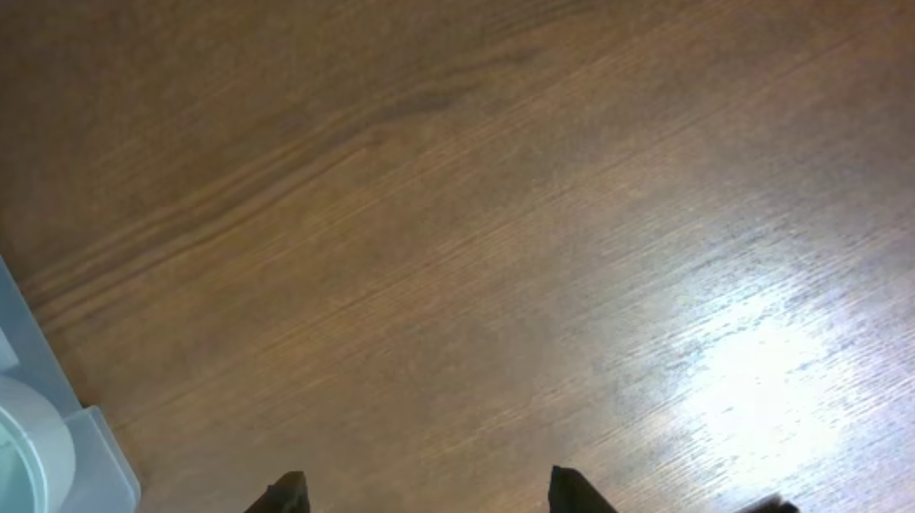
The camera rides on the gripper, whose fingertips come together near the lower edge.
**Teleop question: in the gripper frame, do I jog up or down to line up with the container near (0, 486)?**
down

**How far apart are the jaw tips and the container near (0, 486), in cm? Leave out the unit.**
31.3

